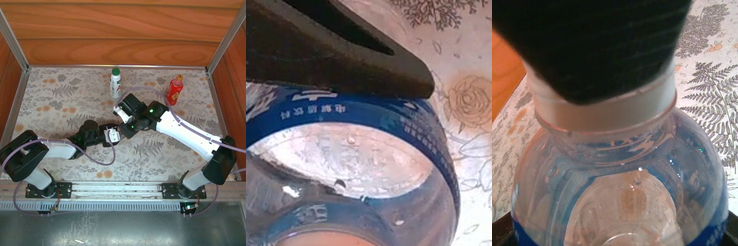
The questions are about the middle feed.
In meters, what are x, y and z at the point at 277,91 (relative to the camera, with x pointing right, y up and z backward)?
(-0.023, 0.008, -0.120)

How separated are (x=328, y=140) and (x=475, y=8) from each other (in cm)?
17.7

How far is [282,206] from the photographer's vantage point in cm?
11.1

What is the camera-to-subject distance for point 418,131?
0.119 m

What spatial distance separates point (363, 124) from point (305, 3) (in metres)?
0.044

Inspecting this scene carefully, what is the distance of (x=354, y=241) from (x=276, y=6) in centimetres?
5.0

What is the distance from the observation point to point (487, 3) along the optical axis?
0.863ft

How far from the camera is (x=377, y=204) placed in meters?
0.115

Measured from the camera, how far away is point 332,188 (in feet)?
0.367

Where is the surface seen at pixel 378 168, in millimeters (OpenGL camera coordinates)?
(2, -11, -114)

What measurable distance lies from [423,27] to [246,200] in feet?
0.569

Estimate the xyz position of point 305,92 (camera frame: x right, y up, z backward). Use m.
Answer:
(-0.016, 0.007, -0.116)

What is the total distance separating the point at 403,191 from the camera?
11.7 centimetres

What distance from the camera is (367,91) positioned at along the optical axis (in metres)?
0.119

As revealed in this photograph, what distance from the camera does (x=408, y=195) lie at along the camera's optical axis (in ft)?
0.386

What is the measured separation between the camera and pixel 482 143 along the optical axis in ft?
0.870
